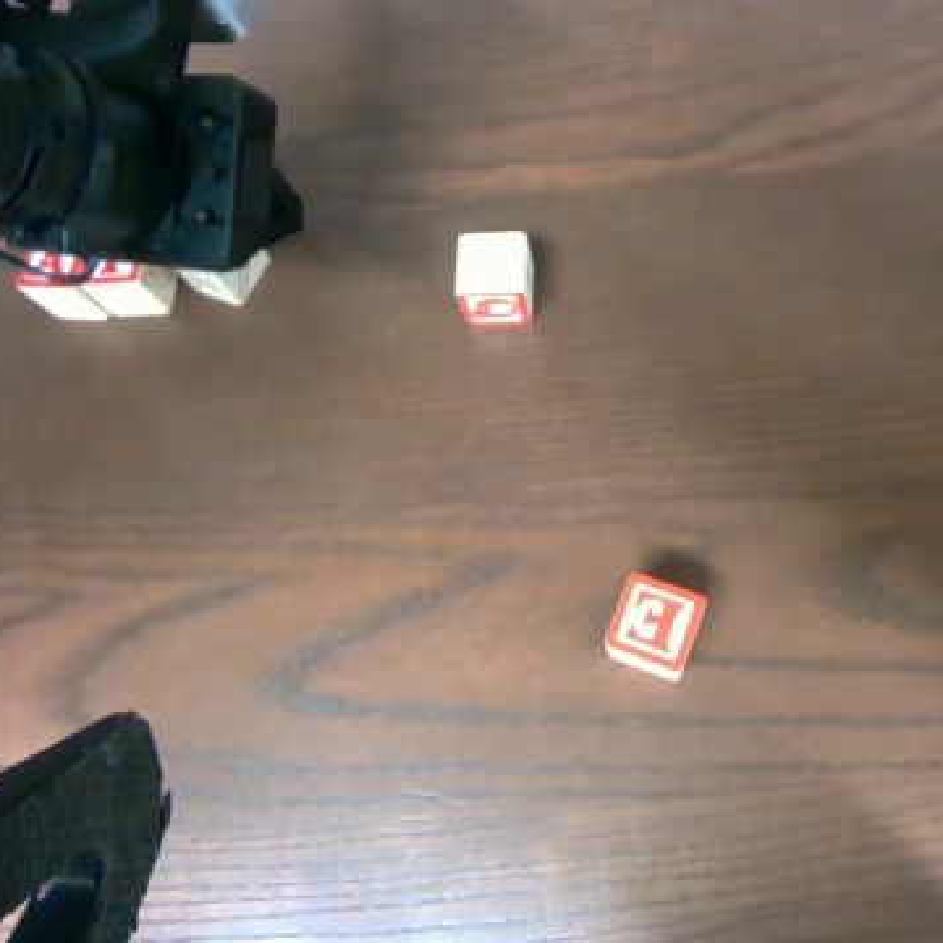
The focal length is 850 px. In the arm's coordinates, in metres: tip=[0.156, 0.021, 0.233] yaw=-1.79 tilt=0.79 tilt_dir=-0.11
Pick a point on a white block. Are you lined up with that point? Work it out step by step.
White block: pixel (64, 302)
Going straight down, the gripper lands at: (633, 786)
Gap right in the image ≈ -0.263 m
Gap up in the image ≈ 0.212 m
Image right, in the arm's axes = (cos(yaw), sin(yaw)) = (cos(-1.79), sin(-1.79)) = (-0.217, -0.976)
Image up, in the arm's axes = (-sin(yaw), cos(yaw)) = (0.976, -0.217)
Move = gap right × image right + gap up × image up = -0.263 × (-0.217, -0.976) + 0.212 × (0.976, -0.217) = (0.264, 0.211) m
Target = tip + move = (0.156, 0.021) + (0.264, 0.211) = (0.420, 0.232) m
Distance to move = √(0.264² + 0.211²) = 0.338 m
Lined up (within 0.02 m)? 0.338 ≥ 0.02, so no
